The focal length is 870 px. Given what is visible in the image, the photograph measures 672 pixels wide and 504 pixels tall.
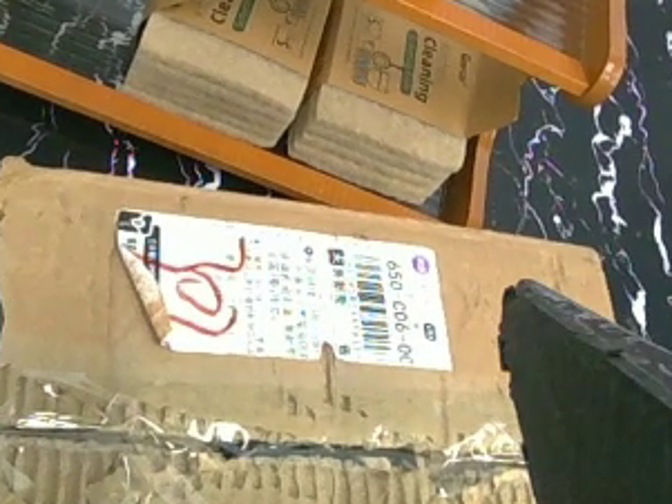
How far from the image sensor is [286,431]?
29.5 centimetres

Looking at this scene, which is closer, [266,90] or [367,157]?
[266,90]

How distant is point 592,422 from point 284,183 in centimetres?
43.0

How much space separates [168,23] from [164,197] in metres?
0.211

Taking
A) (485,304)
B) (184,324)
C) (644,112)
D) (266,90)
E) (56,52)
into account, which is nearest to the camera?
(184,324)

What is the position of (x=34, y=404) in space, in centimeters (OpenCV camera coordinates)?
(-9.2, 4.7, 26.3)

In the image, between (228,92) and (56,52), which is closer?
(228,92)

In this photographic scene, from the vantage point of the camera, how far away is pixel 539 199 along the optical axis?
2.131 feet

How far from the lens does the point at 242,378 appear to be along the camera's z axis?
295 mm

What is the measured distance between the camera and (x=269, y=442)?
0.955 feet

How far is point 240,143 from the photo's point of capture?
20.81 inches

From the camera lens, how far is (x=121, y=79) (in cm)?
53.9

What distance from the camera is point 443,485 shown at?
0.312m

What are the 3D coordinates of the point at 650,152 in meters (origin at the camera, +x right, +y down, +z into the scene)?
(0.252, -0.082, 0.722)

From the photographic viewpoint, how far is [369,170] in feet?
1.778

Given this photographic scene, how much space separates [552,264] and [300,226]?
0.375 feet

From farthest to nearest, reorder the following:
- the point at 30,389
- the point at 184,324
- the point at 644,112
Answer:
1. the point at 644,112
2. the point at 184,324
3. the point at 30,389

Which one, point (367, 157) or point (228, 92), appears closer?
point (228, 92)

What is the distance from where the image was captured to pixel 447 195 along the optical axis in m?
0.587

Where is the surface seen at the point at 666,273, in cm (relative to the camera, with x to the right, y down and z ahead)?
(24.4, 1.4, 67.2)

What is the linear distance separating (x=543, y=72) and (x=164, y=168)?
0.752ft

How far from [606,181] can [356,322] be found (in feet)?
1.389

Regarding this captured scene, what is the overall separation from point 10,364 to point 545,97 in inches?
20.93
